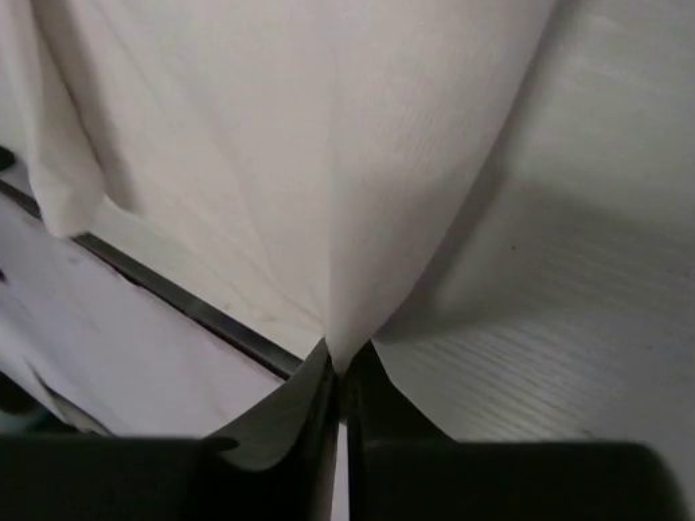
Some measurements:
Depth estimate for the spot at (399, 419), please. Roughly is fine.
About 0.08 m.
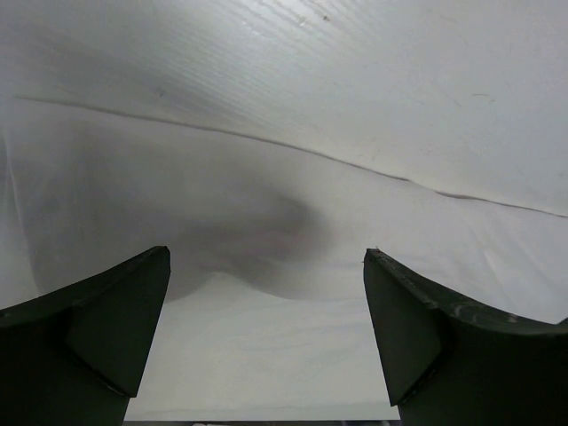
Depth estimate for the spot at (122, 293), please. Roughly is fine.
About 0.11 m.
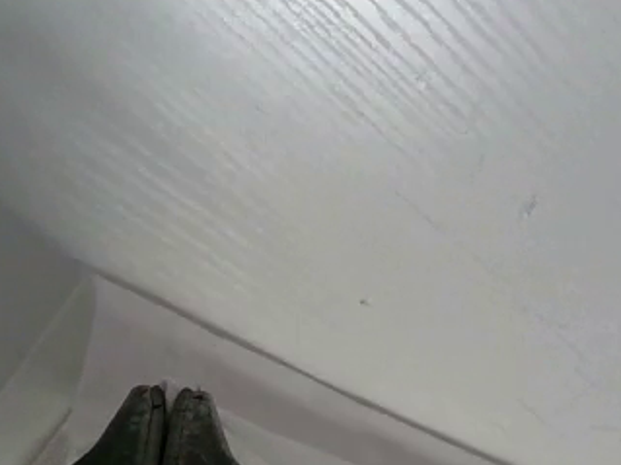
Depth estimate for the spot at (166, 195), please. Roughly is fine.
About 0.19 m.
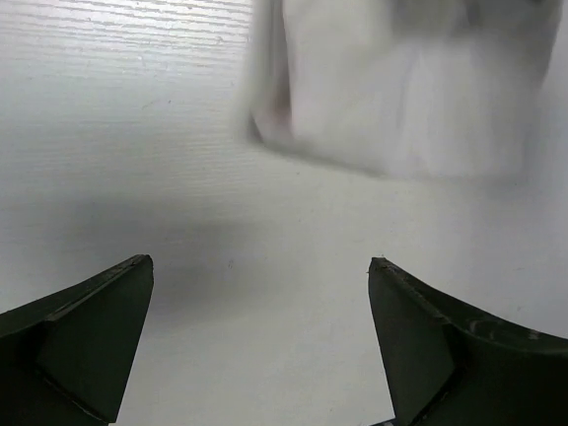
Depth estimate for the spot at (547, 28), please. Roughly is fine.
About 0.31 m.
